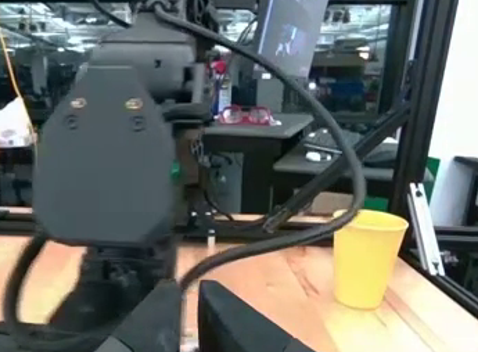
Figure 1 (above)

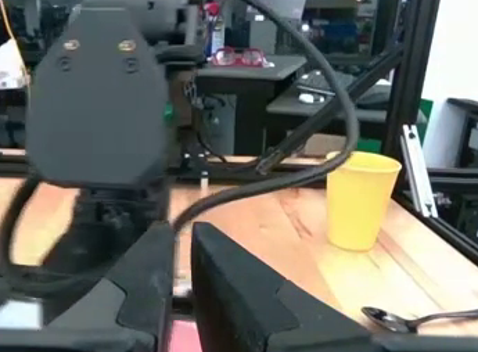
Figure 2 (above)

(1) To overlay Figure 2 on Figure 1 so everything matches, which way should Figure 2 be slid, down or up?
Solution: Down
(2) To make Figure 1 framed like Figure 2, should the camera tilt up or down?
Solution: Down
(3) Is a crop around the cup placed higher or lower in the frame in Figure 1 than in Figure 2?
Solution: Lower
